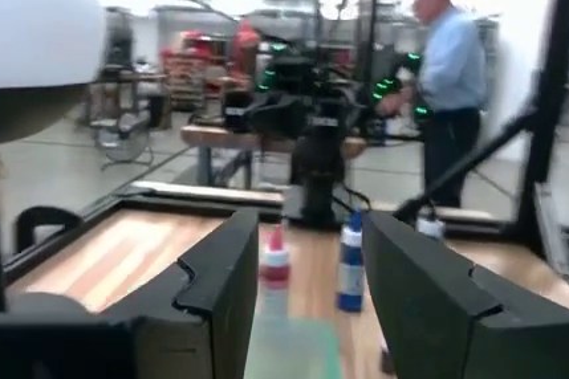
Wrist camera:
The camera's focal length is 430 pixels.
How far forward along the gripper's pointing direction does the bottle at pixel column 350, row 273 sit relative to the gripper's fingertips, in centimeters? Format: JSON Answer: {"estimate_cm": 33.1}
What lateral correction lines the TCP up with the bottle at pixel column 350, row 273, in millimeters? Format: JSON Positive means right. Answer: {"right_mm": 73}
